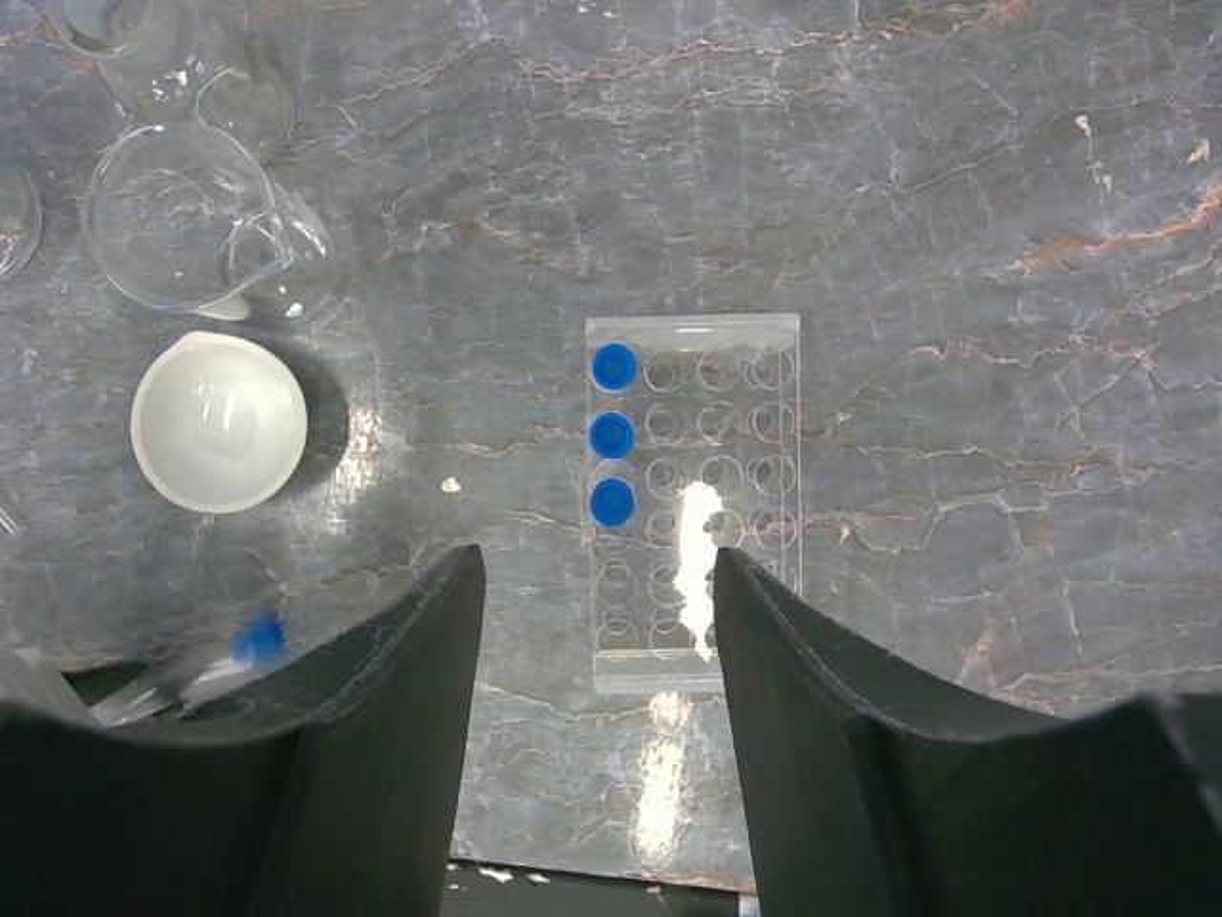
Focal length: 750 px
Hey, how wide's the white dish? No need to be exact.
Answer: 7 cm
